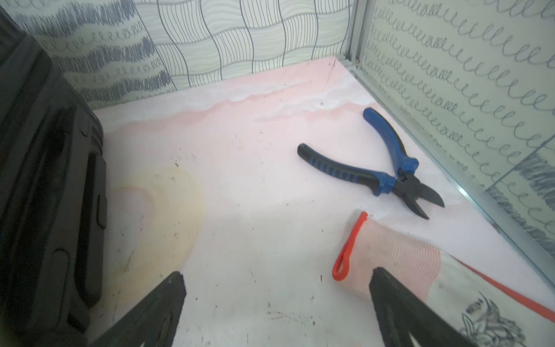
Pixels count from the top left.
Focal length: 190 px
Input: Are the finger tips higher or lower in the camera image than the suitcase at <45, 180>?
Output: lower
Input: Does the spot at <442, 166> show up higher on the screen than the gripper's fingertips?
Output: yes
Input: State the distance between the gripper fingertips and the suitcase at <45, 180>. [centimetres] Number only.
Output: 21.5
